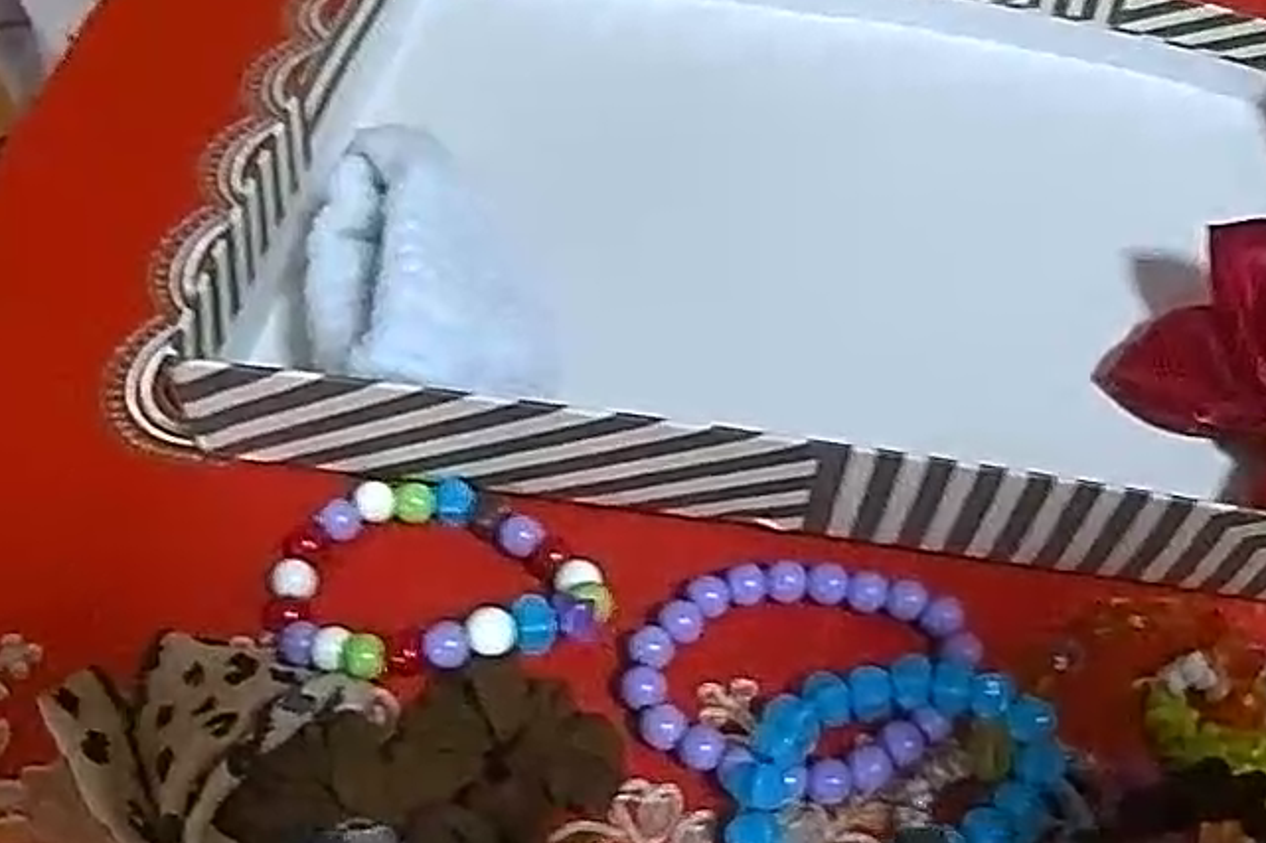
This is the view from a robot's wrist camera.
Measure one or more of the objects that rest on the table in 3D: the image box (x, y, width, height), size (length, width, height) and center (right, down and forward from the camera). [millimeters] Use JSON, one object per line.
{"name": "multicolored bead bracelet", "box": [265, 476, 349, 203], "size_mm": [71, 53, 24], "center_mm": [-42, 32, 255]}

